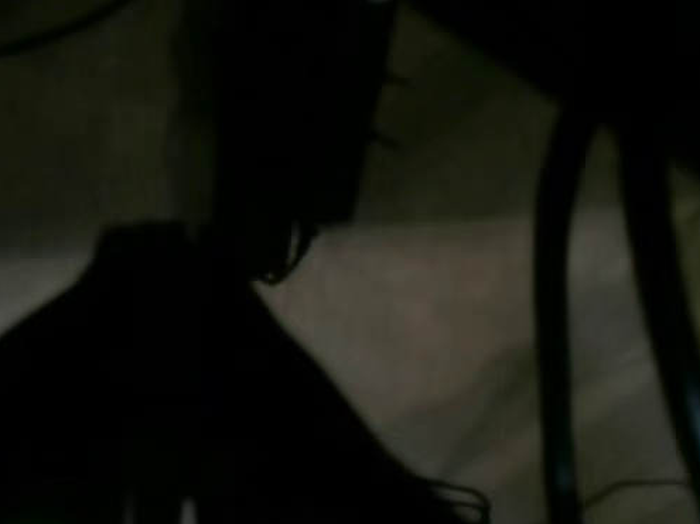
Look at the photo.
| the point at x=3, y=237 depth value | 0.537 m |
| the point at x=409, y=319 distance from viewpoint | 0.803 m |
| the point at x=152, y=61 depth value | 0.495 m |
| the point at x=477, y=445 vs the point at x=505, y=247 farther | the point at x=477, y=445 |
